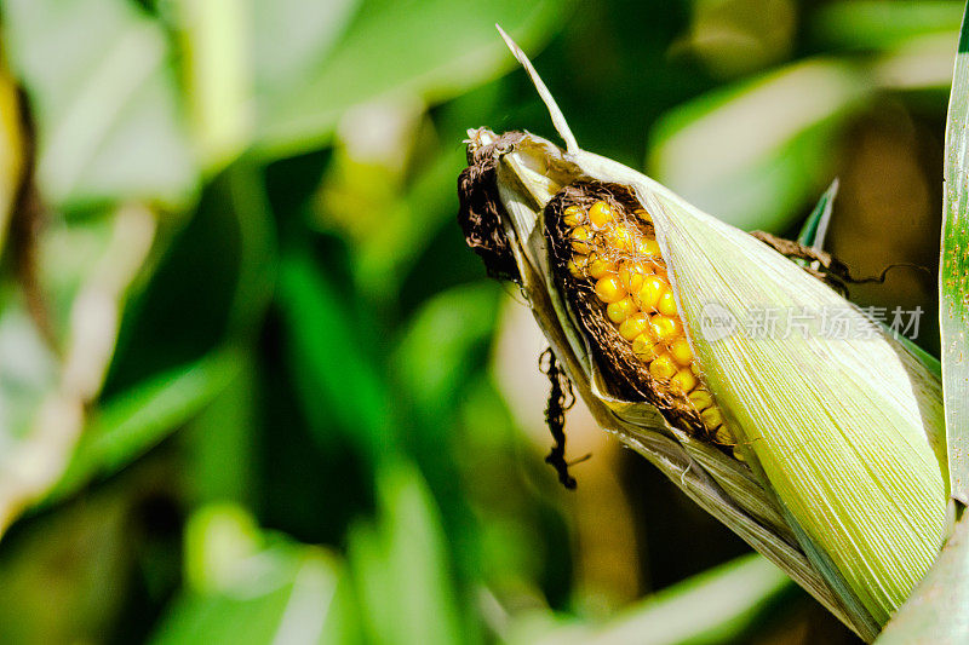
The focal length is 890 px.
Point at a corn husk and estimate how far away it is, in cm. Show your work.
Location: (769, 391)
Opposite edges: (483, 130), (929, 565)
Size in pixels = sqrt((929 - 483)**2 + (565 - 130)**2) = 623 px
Actual size ~ 20.0 cm
Distance from the camera = focal length * actual size / size in pixels = 890 * 20.0 / 623 = 28.6 cm
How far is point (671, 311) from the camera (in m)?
0.300
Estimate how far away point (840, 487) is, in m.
0.281
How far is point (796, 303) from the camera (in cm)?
28.7
